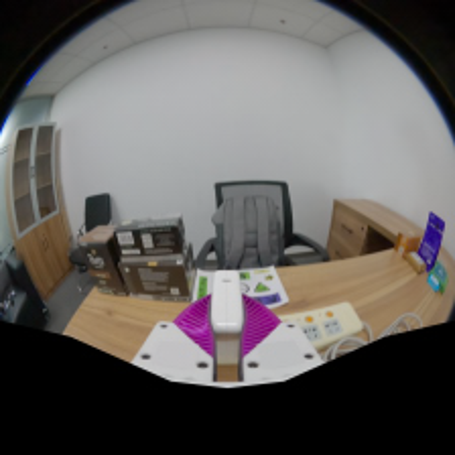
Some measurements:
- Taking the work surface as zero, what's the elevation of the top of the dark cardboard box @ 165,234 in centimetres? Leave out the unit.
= 16.4
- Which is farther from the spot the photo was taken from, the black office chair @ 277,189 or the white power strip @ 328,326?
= black office chair
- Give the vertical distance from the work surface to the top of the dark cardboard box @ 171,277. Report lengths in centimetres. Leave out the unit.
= 10.0
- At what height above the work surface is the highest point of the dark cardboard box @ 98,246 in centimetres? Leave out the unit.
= 14.6
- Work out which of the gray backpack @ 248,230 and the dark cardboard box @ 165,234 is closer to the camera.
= dark cardboard box
